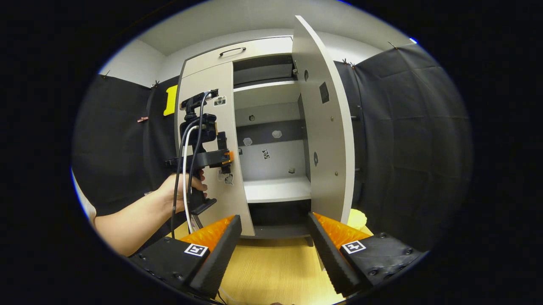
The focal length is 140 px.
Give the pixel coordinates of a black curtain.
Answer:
(403, 148)

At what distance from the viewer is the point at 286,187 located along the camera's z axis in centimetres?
57.1

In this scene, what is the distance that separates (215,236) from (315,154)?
31.9cm

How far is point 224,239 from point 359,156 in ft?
3.592

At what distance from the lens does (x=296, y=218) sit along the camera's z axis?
0.600 metres

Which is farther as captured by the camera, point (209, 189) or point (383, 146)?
point (383, 146)

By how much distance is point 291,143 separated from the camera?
0.738 m

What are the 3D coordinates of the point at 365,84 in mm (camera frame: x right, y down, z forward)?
(780, -684, 791)

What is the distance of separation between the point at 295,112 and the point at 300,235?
69.3 cm

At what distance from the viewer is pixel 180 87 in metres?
0.362

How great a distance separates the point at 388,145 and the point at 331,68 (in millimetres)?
916

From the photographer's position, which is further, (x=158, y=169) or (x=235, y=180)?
(x=158, y=169)

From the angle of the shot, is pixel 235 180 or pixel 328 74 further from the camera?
pixel 235 180

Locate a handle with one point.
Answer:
[232, 51]

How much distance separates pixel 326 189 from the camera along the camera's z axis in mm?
271

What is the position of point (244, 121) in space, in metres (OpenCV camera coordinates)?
(-0.160, -0.225, 0.744)

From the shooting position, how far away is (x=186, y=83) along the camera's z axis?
36.7cm

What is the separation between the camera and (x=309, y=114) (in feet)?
1.195

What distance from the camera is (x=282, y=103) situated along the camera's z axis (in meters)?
0.707
